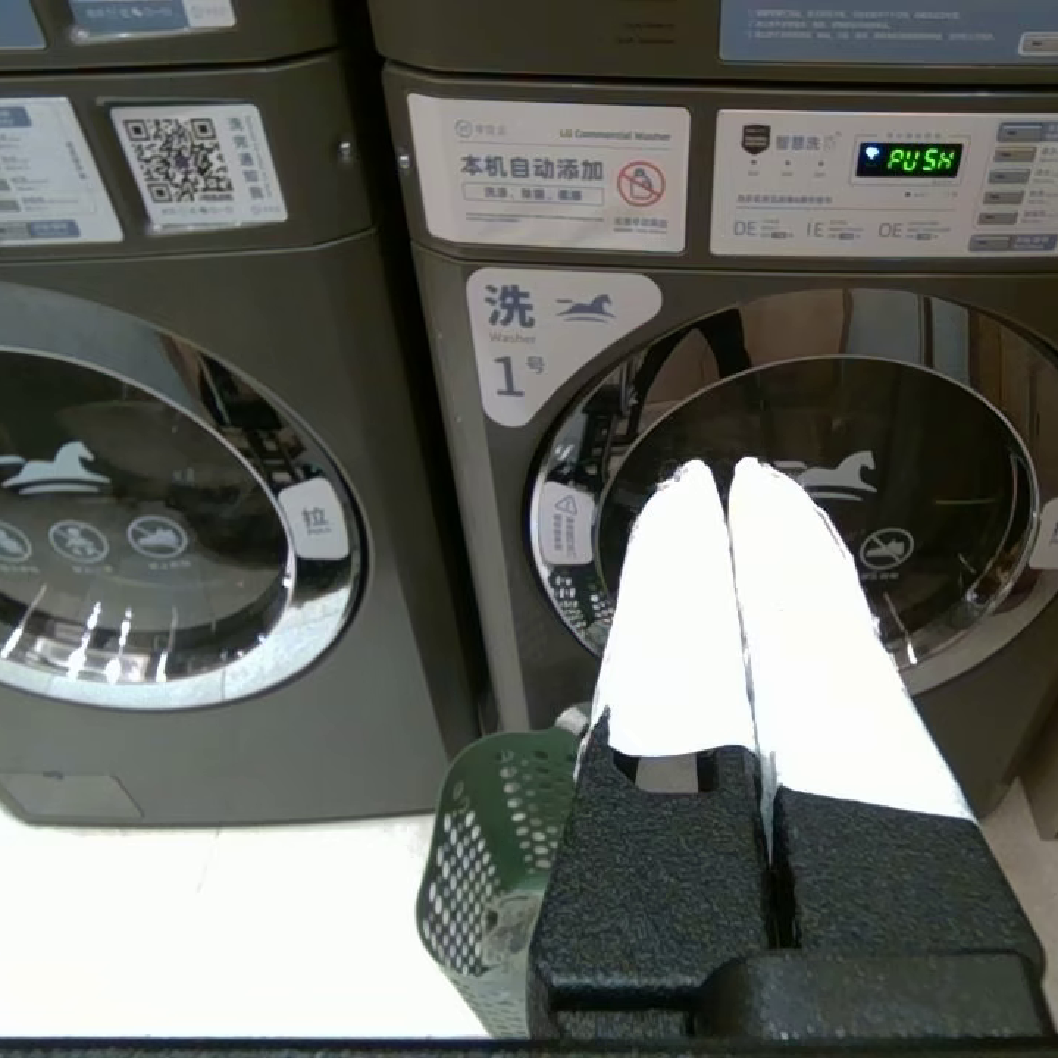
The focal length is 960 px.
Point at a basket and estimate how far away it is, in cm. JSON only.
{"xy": [497, 847], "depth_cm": 119.1}
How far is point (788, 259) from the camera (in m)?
0.718
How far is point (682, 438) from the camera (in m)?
0.855
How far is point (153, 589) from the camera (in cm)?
100.9
